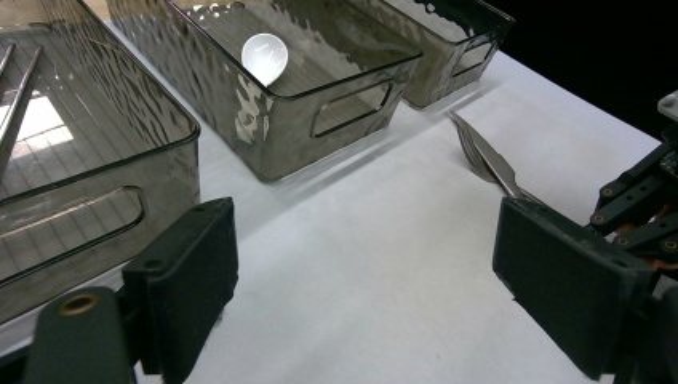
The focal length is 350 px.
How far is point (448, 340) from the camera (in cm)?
21.1
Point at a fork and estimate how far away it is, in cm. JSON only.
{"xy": [482, 170], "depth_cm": 32.4}
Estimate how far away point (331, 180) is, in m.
0.273
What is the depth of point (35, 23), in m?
0.296
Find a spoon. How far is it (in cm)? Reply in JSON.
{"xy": [264, 50], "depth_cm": 32.9}
